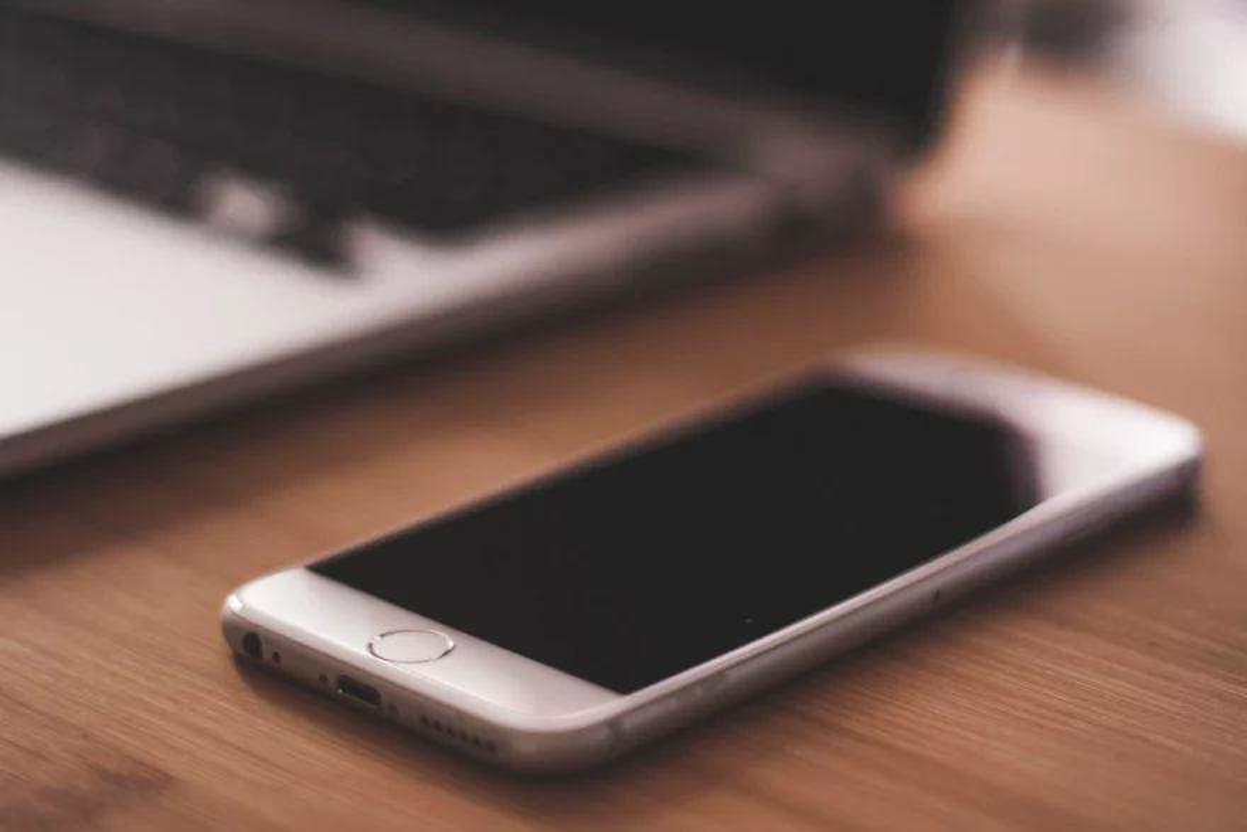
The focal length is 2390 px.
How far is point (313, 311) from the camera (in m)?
0.347
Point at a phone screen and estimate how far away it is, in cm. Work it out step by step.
Pixel: (706, 530)
Opposite edges: (315, 570), (1029, 457)
Apparent size = √((1029 − 315)² + (570 − 457)²) = 723 px
Actual size ≈ 9.1 cm
Depth = focal length × actual size ÷ apparent size = 2390 × 9.1 ÷ 723 = 30.1 cm
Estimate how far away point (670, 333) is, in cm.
39.6
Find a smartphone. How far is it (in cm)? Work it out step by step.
Pixel: (712, 556)
Opposite edges: (244, 655), (1193, 428)
Apparent size = √((1193 − 244)² + (655 − 428)²) = 976 px
Actual size ≈ 12.0 cm
Depth = focal length × actual size ÷ apparent size = 2390 × 12.0 ÷ 976 = 29.4 cm
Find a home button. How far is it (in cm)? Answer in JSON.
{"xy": [411, 647], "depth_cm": 26.9}
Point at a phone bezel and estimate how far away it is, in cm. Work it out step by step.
Pixel: (612, 719)
Opposite edges: (237, 648), (1193, 428)
Apparent size = √((1193 − 237)² + (648 − 428)²) = 981 px
Actual size ≈ 11.4 cm
Depth = focal length × actual size ÷ apparent size = 2390 × 11.4 ÷ 981 = 27.8 cm
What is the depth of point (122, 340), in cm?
32.9
